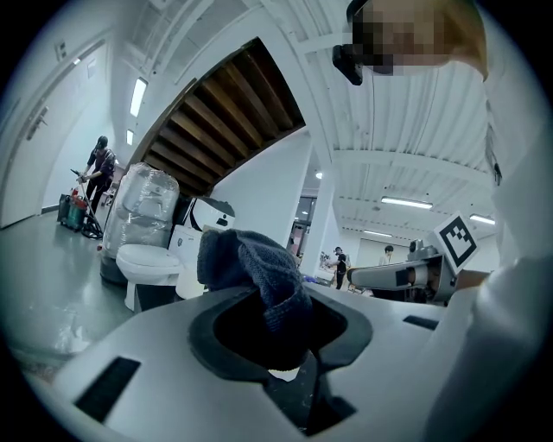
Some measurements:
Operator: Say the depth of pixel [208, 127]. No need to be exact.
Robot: 4 feet
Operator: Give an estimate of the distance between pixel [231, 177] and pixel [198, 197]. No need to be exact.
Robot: 3 feet
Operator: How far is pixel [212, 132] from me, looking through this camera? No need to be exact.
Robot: 5 feet
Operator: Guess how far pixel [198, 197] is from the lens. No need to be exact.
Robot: 4 feet
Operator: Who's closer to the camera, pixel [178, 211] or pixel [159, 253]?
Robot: Pixel [159, 253]
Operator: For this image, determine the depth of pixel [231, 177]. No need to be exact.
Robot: 7 feet
